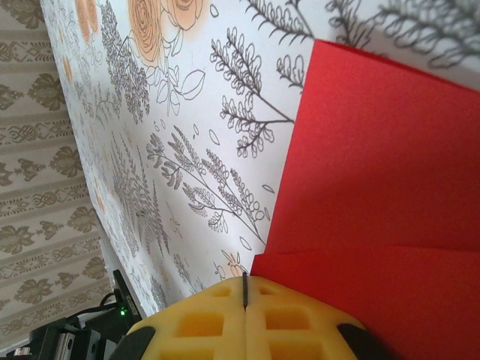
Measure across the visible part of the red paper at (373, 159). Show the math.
Actual size: about 3.4 cm
Opposite edges: (373, 55), (373, 243)
Size in pixels = 243 - 55 = 188 px
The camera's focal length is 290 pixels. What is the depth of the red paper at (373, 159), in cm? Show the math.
Distance from the camera = focal length * actual size / size in pixels = 290 * 3.4 / 188 = 5.2 cm
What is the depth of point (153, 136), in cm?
15.3
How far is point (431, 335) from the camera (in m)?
0.052
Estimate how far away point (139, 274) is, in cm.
32.1
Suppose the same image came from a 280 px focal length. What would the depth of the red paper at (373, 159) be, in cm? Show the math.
Distance from the camera = focal length * actual size / size in pixels = 280 * 3.4 / 188 = 5.1 cm
